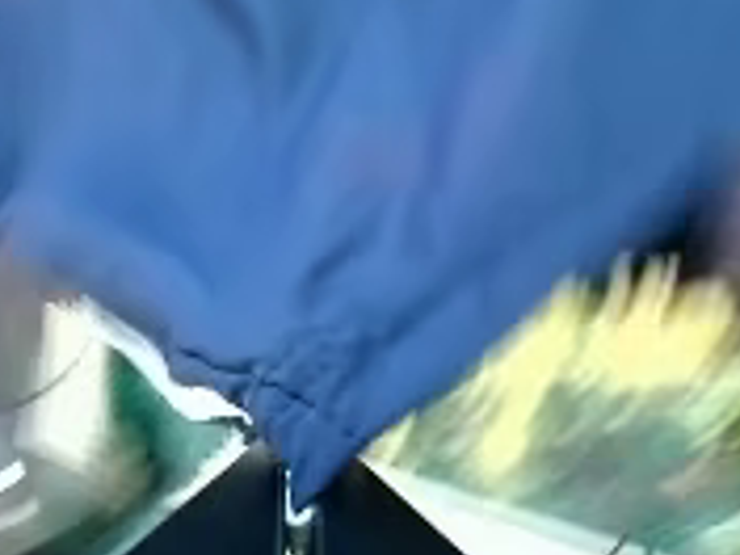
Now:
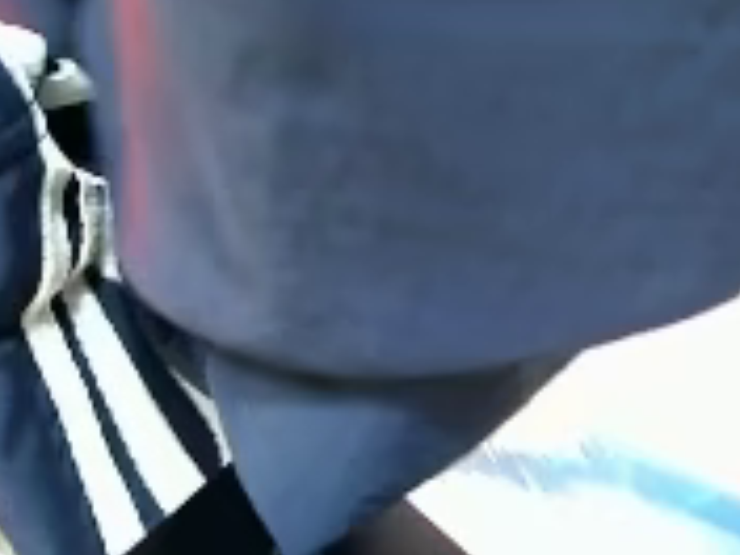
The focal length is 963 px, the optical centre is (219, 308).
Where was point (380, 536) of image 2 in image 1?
on the gripper
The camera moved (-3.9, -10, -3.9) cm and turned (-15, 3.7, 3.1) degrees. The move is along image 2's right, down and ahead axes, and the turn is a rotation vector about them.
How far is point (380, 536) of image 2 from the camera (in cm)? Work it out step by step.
Match in image 1: it moves with the camera, so can't triangulate
Depth: about 12.0 cm
